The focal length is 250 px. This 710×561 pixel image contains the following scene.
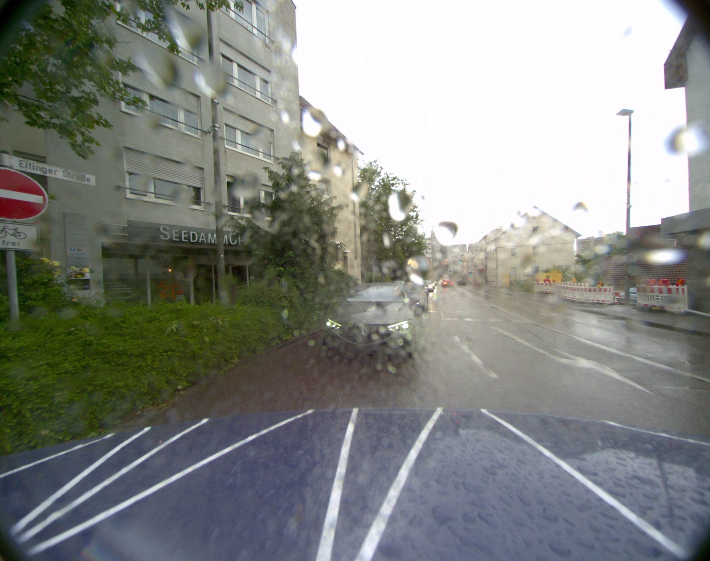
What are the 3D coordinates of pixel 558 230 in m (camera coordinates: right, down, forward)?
(28.44, -7.37, 35.09)

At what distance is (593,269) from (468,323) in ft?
258

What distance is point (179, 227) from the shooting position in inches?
340

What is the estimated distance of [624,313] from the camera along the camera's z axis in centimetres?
1070

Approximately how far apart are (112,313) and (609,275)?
37754mm

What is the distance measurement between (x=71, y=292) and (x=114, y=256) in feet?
21.4

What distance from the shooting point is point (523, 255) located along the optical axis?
36.6m

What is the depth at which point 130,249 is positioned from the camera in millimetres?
7889

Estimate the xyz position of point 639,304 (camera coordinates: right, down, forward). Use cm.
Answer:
(1270, 93, 1117)

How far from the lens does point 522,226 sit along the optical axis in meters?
36.5

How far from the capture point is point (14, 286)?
3712 millimetres

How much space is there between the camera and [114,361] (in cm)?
298

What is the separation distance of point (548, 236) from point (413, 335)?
135ft

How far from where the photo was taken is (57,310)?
12.6 feet

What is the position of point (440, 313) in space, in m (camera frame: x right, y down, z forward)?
(4.29, 1.55, 12.74)

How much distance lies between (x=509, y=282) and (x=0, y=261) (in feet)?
128

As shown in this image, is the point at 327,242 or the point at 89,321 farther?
the point at 327,242

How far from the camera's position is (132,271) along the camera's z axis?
50.9ft

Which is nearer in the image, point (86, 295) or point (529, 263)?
point (86, 295)

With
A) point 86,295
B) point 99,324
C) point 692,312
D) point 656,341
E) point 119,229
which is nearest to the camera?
point 99,324

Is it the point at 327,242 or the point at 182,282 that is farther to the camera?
the point at 182,282

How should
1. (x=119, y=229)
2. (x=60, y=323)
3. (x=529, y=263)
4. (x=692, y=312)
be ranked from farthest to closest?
(x=529, y=263) > (x=692, y=312) > (x=119, y=229) > (x=60, y=323)

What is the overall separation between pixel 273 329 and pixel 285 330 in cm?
94
